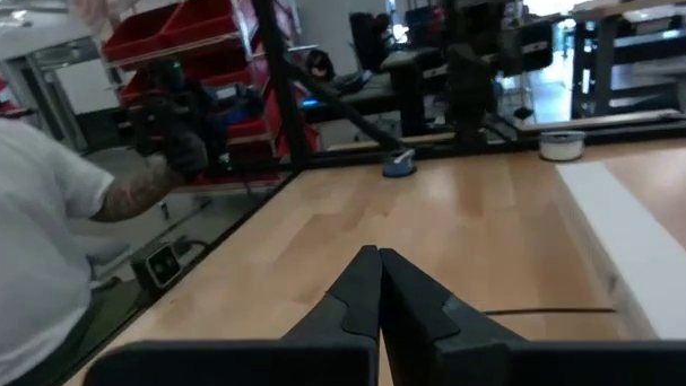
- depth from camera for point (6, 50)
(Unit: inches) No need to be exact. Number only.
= 145
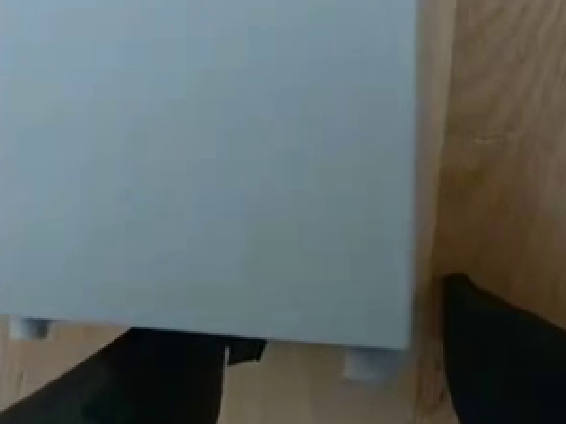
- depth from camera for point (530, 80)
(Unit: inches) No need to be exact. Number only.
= 4
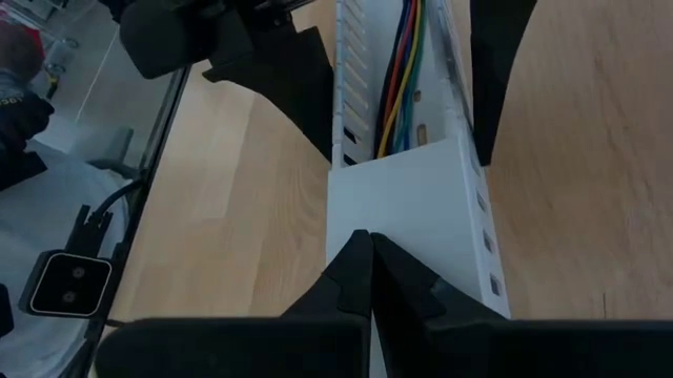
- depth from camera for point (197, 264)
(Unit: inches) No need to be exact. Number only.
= 8
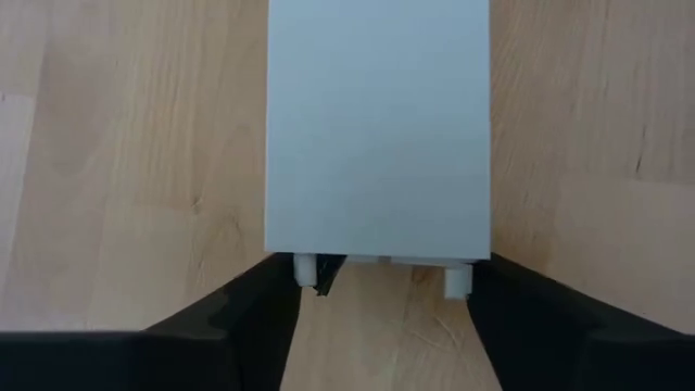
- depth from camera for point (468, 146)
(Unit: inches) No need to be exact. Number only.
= 3
